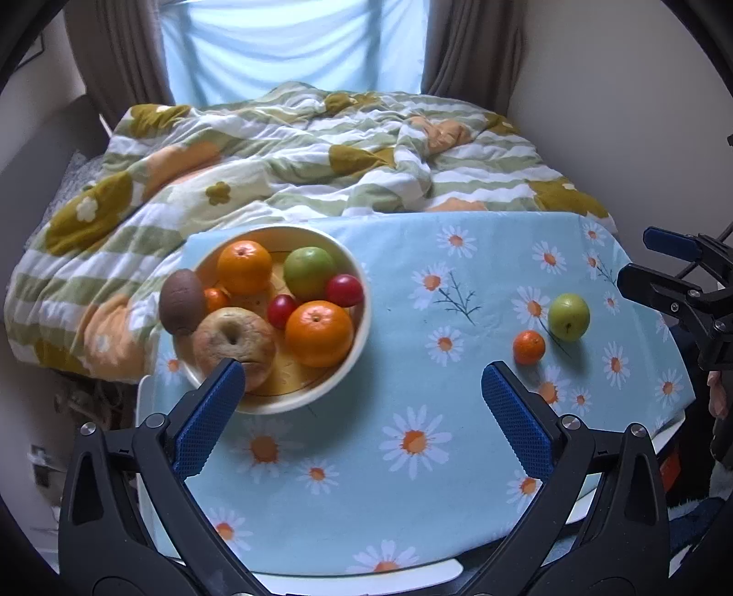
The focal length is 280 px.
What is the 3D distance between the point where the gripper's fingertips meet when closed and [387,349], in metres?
0.14

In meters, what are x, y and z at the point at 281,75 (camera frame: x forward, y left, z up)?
(1.082, 0.413, 1.013)

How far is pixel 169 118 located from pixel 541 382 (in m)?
1.12

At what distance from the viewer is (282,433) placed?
0.21 meters

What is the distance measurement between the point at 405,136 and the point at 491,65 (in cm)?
88.8

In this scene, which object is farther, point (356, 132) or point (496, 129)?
point (496, 129)

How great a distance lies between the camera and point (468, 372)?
0.25 metres

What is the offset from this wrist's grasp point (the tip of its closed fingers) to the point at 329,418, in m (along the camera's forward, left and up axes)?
(0.095, 0.031, -0.086)

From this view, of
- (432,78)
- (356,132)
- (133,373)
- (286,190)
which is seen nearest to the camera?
(133,373)

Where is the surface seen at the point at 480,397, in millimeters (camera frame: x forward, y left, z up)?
(236, -111, -111)

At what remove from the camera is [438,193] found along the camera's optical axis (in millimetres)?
674

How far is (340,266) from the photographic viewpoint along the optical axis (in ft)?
0.93

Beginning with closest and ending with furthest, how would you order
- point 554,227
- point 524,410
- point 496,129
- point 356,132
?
point 524,410
point 554,227
point 356,132
point 496,129

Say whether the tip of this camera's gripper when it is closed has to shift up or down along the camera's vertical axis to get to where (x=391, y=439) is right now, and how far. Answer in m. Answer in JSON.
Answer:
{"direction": "down", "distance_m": 0.103}

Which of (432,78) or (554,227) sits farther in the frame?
(432,78)

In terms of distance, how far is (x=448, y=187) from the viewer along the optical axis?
693 millimetres

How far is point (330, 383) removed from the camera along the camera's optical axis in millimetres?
209

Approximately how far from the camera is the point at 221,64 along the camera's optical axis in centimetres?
94.7

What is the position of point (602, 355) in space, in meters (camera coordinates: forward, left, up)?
(0.254, -0.302, -0.095)

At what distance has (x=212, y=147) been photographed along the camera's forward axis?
67.0 cm

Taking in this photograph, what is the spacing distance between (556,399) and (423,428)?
0.502 ft

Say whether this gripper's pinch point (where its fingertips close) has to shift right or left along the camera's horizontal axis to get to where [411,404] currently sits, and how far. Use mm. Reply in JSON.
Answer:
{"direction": "right", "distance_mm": 43}

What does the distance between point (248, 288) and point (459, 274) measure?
0.755 feet

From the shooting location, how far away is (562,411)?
0.22m

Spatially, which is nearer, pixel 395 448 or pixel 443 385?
pixel 395 448

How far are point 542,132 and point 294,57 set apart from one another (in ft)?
3.92

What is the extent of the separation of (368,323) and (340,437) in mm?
103
